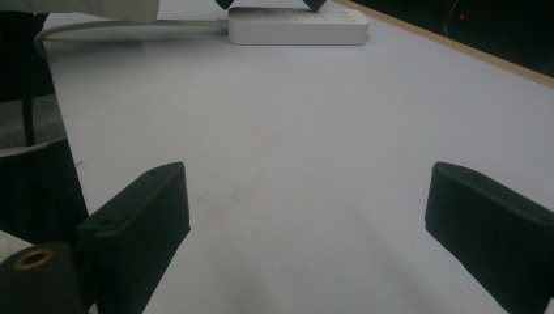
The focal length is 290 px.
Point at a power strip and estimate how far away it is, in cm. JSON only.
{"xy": [260, 25], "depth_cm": 37.9}
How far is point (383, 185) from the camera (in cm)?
21.7
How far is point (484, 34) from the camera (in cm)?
185.3
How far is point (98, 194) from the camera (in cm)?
19.1
